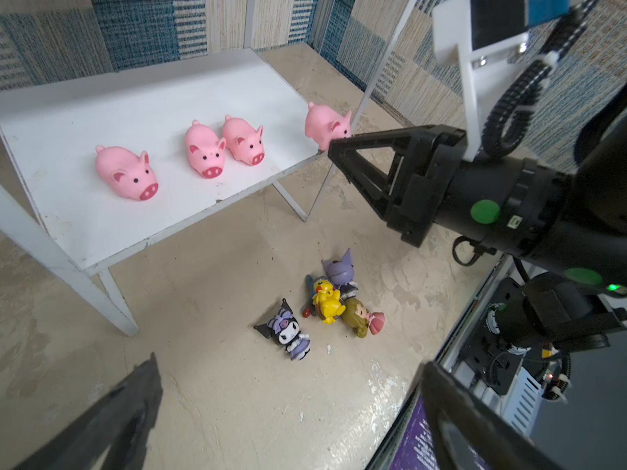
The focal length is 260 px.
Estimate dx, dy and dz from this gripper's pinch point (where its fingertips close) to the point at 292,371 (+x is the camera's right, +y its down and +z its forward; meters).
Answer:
(-0.020, 0.111, 0.236)

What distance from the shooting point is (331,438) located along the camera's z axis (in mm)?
312

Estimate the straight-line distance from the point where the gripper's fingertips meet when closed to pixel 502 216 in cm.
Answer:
15.9

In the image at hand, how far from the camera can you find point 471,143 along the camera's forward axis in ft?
0.56

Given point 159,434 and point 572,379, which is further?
point 572,379

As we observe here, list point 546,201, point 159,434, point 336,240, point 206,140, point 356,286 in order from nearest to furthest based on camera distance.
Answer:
point 546,201 < point 206,140 < point 159,434 < point 356,286 < point 336,240

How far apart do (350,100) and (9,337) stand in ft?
2.39

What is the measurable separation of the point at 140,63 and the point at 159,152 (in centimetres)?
44.5

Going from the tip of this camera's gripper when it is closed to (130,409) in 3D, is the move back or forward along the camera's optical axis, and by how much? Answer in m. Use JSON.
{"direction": "back", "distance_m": 0.020}

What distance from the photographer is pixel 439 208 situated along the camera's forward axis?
191 millimetres

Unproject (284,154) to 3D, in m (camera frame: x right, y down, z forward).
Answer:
(-0.033, -0.081, 0.277)

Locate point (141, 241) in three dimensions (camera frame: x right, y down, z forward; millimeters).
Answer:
(-131, 4, 189)

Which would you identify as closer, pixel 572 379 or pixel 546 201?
pixel 546 201

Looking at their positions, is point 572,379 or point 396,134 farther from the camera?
point 572,379

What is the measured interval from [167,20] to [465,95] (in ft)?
1.99

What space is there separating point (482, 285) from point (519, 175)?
0.39 meters

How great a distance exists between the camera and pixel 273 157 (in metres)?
0.27

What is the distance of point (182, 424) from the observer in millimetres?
273

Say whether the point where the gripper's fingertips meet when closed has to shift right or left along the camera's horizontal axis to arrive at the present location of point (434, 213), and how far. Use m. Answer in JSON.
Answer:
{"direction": "right", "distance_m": 0.084}

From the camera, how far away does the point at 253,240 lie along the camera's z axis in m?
0.40

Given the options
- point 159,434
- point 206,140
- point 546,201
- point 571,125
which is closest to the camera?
point 546,201

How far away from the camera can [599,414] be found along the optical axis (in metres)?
0.44

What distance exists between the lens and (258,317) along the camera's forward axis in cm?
34.9

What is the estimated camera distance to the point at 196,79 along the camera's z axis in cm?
29.5

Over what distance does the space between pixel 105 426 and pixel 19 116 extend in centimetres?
28.5

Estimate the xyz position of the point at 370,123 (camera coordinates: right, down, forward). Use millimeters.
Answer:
(135, -257, 652)

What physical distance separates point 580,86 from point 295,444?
2.278 feet
